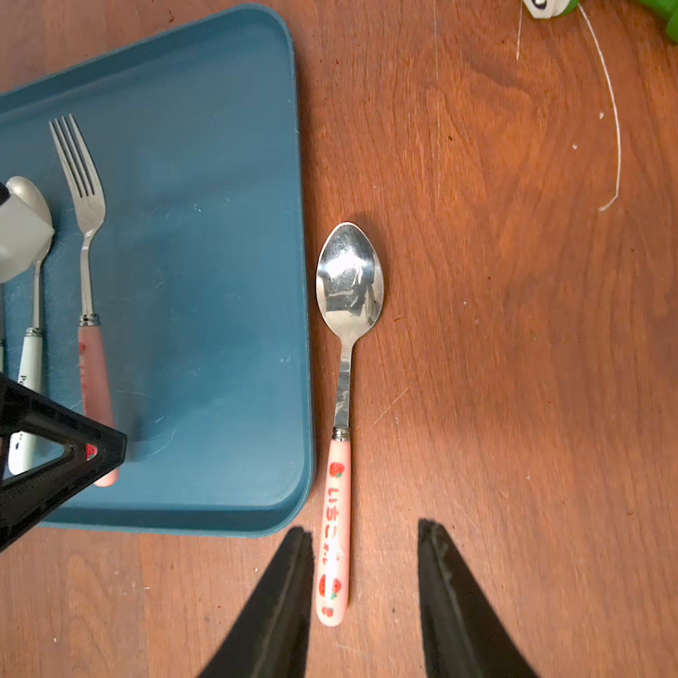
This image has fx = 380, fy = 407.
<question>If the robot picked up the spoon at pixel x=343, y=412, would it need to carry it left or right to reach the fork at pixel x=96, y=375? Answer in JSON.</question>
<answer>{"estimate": "left"}</answer>
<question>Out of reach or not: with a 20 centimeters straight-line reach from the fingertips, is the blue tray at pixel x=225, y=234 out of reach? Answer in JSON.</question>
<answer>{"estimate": false}</answer>
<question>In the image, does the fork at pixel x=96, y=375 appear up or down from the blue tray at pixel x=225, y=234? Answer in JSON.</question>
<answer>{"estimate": "down"}</answer>
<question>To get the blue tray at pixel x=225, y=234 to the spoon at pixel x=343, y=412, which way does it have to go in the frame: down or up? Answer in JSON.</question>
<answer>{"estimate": "down"}</answer>
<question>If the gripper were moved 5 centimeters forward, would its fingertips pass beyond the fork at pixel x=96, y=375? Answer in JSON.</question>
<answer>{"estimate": false}</answer>
